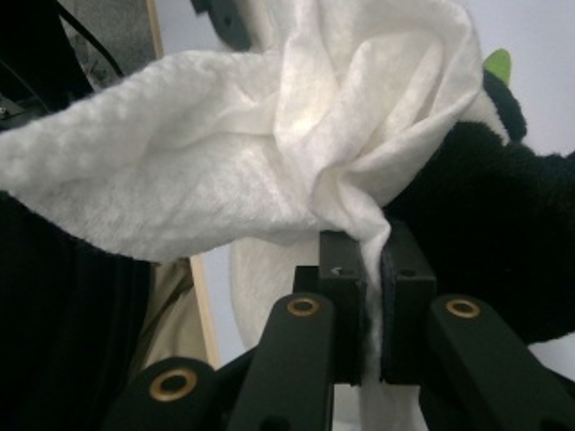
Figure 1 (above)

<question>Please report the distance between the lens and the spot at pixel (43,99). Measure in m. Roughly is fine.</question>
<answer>0.55</answer>
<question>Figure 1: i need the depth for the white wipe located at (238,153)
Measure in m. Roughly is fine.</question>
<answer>0.09</answer>
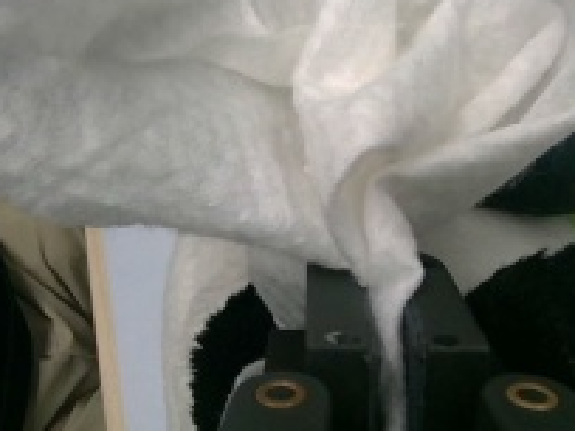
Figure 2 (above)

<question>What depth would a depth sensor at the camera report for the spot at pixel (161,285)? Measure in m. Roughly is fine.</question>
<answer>0.26</answer>
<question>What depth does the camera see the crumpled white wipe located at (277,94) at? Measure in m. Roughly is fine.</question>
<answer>0.10</answer>
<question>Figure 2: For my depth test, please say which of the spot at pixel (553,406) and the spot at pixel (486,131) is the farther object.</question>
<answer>spot at pixel (486,131)</answer>
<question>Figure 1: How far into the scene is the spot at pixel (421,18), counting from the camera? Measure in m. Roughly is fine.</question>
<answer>0.09</answer>
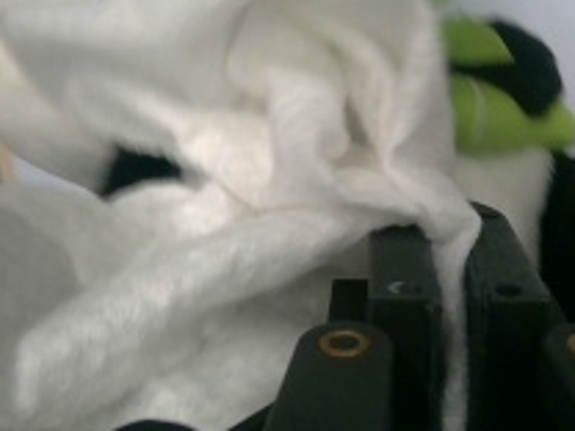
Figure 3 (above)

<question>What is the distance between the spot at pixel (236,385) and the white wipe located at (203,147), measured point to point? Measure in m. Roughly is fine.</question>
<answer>0.04</answer>
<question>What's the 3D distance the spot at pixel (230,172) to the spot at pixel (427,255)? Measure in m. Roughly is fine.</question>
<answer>0.03</answer>
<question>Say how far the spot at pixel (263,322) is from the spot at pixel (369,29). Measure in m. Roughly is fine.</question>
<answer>0.05</answer>
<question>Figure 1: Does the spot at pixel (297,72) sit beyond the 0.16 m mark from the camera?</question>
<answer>no</answer>
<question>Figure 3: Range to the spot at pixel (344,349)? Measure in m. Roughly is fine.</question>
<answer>0.07</answer>
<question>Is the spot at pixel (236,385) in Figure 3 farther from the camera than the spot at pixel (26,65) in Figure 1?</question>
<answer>no</answer>
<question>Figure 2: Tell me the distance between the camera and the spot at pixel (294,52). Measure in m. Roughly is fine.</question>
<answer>0.10</answer>
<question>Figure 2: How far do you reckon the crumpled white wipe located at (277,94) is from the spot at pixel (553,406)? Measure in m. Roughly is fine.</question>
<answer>0.06</answer>
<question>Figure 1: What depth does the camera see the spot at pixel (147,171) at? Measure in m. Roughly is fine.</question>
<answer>0.09</answer>
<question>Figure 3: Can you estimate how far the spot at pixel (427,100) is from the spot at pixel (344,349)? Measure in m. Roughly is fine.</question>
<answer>0.04</answer>
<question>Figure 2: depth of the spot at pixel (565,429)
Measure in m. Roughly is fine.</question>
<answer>0.06</answer>
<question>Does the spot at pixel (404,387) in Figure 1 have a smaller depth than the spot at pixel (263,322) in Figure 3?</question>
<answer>yes</answer>
